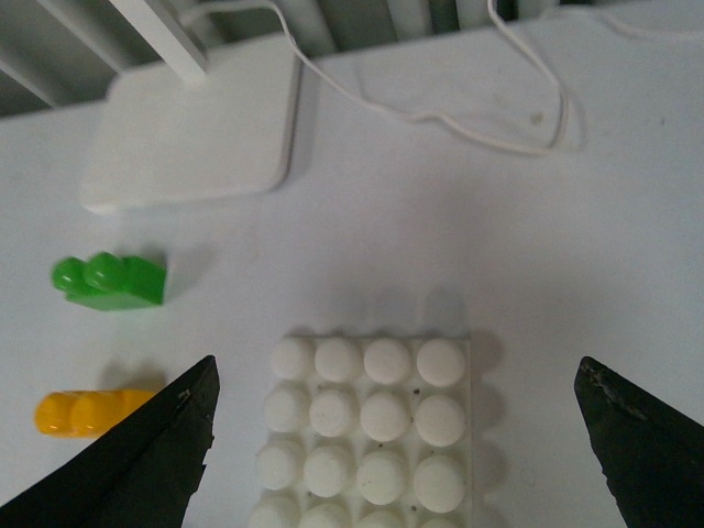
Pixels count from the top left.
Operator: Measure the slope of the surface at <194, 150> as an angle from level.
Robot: Roughly 0°
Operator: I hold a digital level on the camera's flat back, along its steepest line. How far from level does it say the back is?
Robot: Roughly 29°
